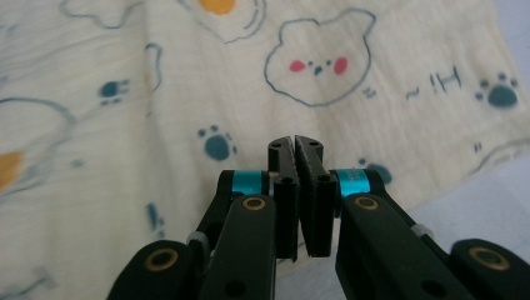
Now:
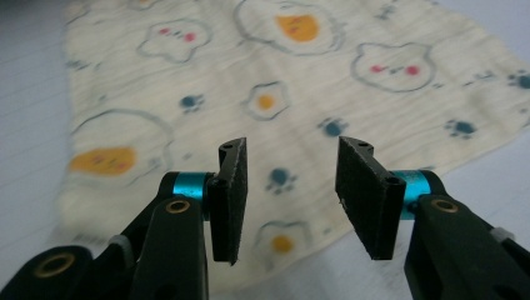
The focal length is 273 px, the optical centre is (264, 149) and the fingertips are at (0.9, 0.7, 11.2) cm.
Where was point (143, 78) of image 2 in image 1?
[60, 51]
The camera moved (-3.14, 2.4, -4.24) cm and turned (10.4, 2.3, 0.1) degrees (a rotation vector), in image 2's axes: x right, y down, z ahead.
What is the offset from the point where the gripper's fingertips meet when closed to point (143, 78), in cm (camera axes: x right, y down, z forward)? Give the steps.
In image 1: (60, 51)
Lens distortion: small
Corrected for the turn = (60, 51) rotated by (-10.4, -2.3, -0.1) degrees = (53, 102)
Shift in x = 53 - 143 = -90 px
Pixels from centre = 53 - 264 = -211 px
Depth = (focal length * move right - pixels from centre * move ahead) / shift = (273 * (-3.14) - (-211) * (-4.24)) / (-90) = (-857.22 - 894.64) / (-90) = -1751.86 / (-90) = 19.5 cm
Right of the camera = (x - centre x) * depth / focal length = (143 - 264) * 19.5 / 273 = -8.6 cm
Down from the camera = (y - centre y) * depth / focal length = (78 - 149) * 19.5 / 273 = -5.1 cm
Offset = (right, down, depth) - fingertips = (-8.6, -5.1, 19.5) - (0.9, 0.7, 11.2) = (-9.5, -5.8, 8.3) cm
Would closing now pinch that exact spot? no
